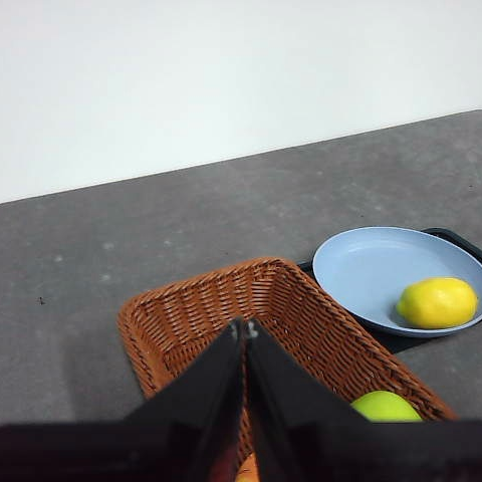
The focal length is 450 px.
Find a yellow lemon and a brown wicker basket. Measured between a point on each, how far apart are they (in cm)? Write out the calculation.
Yellow lemon: at (435, 303), depth ≈ 45.3 cm
Brown wicker basket: at (170, 321), depth ≈ 46.3 cm
Offset across the image ≈ 26.5 cm
Depth offset = 46.3 - 45.3 = 1.0 cm
Distance = √(offset across the image² + depth offset²) = √(26.5² + 1.0²) = 26.5 cm
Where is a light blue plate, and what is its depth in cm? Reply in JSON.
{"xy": [364, 265], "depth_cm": 58.5}
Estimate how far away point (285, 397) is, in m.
0.086
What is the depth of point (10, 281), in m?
0.567
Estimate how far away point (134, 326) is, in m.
0.416
